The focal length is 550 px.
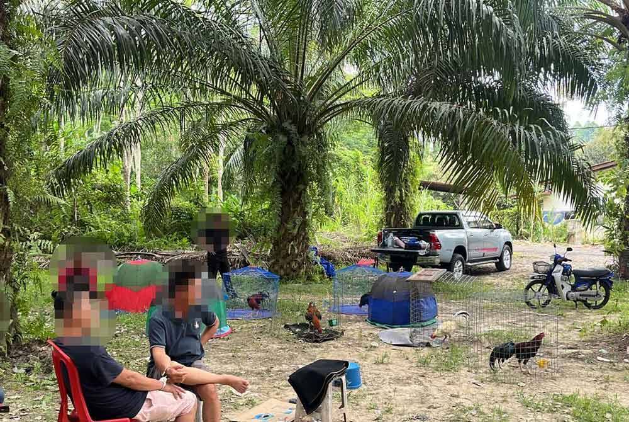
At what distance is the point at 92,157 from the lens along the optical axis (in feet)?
30.8

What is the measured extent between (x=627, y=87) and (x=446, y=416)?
5.35m

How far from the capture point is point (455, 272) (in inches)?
479

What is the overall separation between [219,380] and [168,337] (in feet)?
1.42

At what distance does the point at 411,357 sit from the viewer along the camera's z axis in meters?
6.18

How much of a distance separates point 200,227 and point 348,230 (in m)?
14.4

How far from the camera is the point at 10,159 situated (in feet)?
17.7

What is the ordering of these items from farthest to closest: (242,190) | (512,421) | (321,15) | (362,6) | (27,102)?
(242,190) → (362,6) → (321,15) → (27,102) → (512,421)

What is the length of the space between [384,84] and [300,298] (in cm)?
426

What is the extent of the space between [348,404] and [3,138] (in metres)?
4.12

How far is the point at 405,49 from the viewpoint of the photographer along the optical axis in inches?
346

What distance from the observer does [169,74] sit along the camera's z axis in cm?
841

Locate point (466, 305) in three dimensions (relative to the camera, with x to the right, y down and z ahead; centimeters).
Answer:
(260, 161, 941)

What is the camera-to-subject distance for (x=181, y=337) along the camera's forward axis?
356 cm

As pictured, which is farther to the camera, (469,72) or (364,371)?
(469,72)

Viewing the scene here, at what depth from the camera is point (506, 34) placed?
24.0 feet

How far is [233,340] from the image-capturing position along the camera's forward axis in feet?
22.7

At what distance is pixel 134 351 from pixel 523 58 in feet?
21.5

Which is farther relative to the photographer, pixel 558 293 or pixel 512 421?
pixel 558 293

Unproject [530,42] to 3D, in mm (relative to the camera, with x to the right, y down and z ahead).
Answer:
(3510, -2733, 8922)

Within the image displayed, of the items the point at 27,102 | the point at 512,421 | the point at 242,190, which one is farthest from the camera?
the point at 242,190

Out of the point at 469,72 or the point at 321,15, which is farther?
the point at 469,72

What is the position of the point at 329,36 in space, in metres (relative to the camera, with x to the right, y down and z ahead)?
(0.22, -2.63, 8.27)
